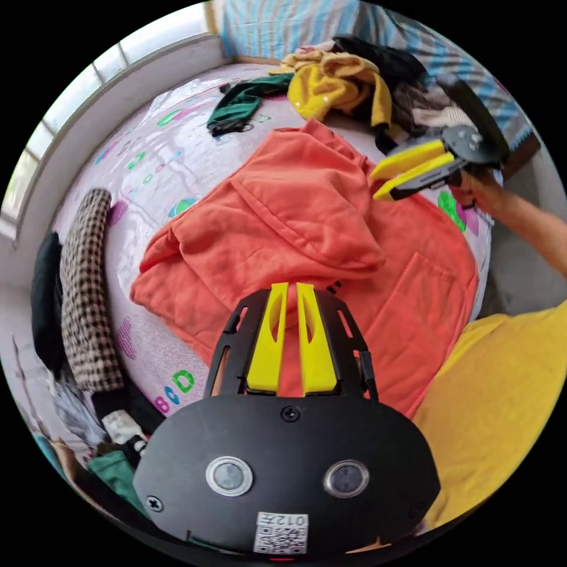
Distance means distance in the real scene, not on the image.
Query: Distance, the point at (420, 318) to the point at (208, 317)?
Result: approximately 36.4 centimetres
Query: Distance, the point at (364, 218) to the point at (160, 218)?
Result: approximately 42.2 centimetres
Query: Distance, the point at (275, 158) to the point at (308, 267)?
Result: approximately 21.7 centimetres
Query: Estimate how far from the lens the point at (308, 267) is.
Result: approximately 22.1 centimetres
